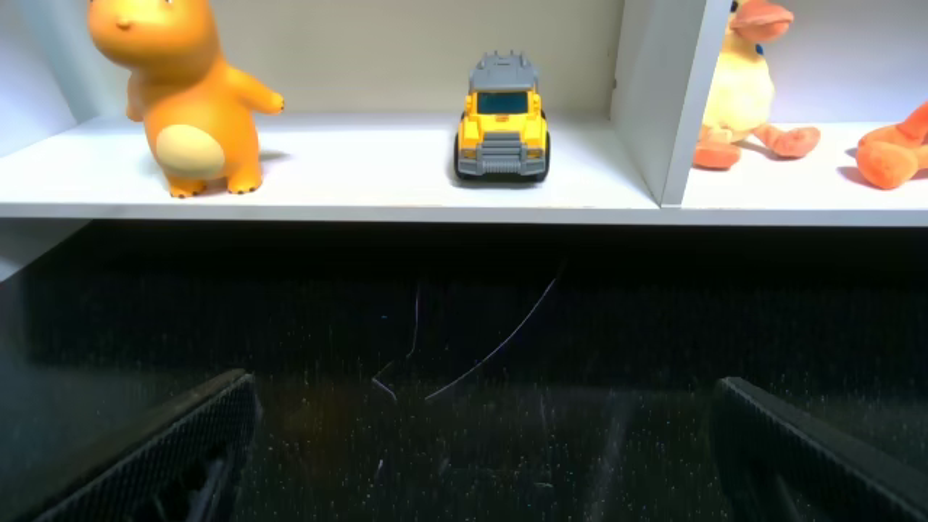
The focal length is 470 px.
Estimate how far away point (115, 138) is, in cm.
43.1
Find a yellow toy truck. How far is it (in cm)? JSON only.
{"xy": [500, 139], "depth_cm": 29.4}
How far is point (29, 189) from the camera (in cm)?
34.4
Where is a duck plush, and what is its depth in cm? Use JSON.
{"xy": [735, 115], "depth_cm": 33.7}
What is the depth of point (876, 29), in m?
0.373
